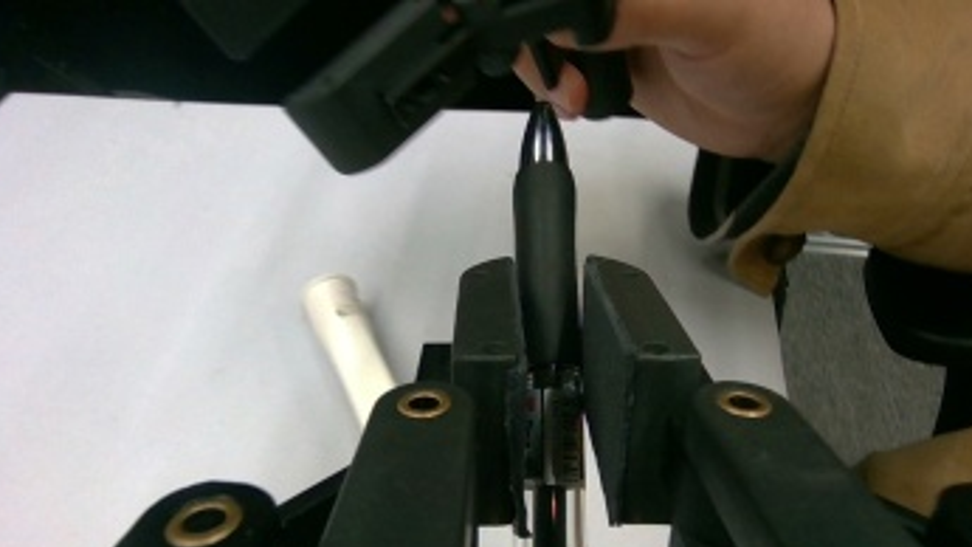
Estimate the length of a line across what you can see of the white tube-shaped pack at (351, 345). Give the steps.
Real span ≈ 2.0 cm
Edges: (329, 355), (374, 337)
Span in pixels = √((374 - 329)² + (355 - 337)²) = 48 px
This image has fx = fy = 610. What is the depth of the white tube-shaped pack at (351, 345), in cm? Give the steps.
Depth = focal length · real span / span in pixels = 610 · 2.0 / 48 = 25.4 cm
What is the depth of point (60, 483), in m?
0.246
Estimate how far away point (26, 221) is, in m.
0.345
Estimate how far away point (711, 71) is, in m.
0.196
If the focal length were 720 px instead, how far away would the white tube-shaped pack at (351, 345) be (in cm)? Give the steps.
Depth = focal length · real span / span in pixels = 720 · 2.0 / 48 = 30.0 cm
